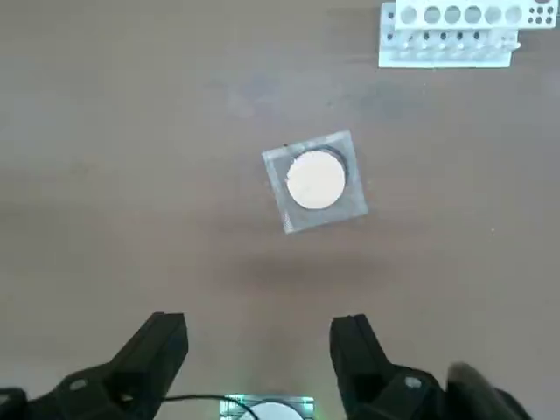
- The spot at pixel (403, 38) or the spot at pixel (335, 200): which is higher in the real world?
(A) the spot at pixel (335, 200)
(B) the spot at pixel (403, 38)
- A
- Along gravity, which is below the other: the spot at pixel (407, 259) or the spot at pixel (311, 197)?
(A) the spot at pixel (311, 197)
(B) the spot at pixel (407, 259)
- B
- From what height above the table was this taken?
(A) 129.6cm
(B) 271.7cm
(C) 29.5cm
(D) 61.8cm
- D
